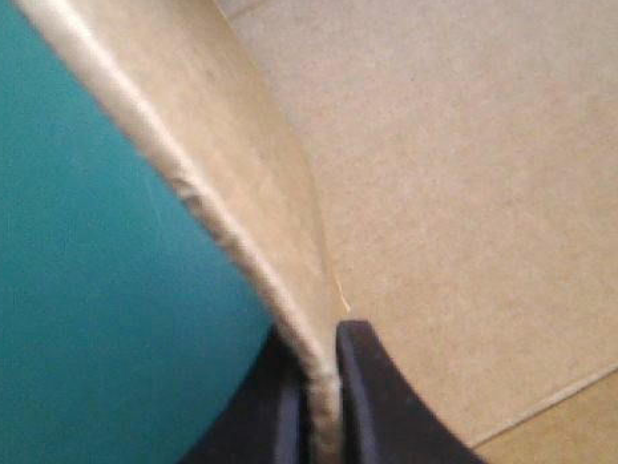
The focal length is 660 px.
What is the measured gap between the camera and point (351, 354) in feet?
0.332

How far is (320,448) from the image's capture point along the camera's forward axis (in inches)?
3.80

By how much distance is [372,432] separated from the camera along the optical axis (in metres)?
0.081

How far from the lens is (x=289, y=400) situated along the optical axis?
90 millimetres

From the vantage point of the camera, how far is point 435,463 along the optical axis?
74 mm

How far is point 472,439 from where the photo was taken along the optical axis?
0.730 ft

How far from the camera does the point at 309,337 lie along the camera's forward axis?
9.3 centimetres

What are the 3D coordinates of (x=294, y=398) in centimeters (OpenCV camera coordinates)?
(-0.2, 2.2, 9.0)

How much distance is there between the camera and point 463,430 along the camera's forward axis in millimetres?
222

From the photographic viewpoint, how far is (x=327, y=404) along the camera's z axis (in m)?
0.095
